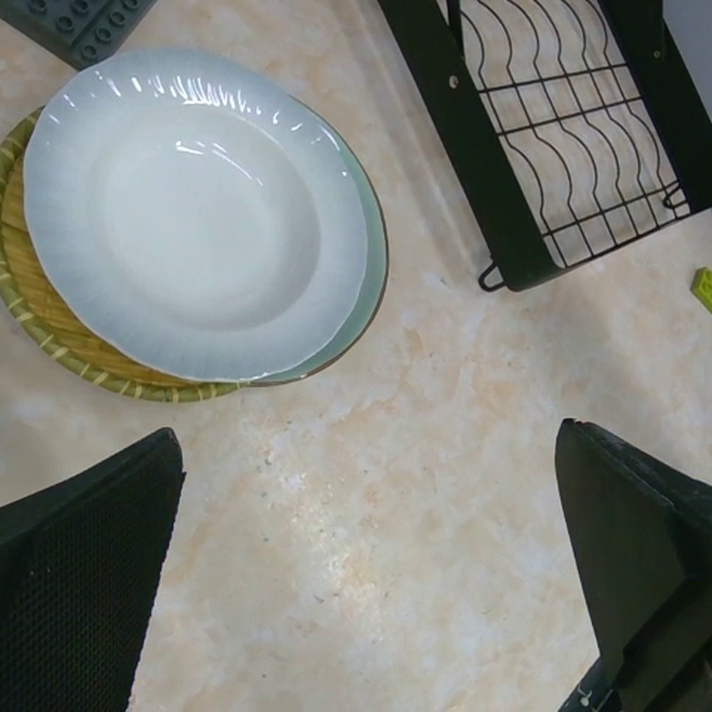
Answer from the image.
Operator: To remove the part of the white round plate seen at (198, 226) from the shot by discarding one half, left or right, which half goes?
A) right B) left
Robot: B
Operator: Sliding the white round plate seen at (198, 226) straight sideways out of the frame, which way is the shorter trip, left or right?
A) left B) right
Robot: A
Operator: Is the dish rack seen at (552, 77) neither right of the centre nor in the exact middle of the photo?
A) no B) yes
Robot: A
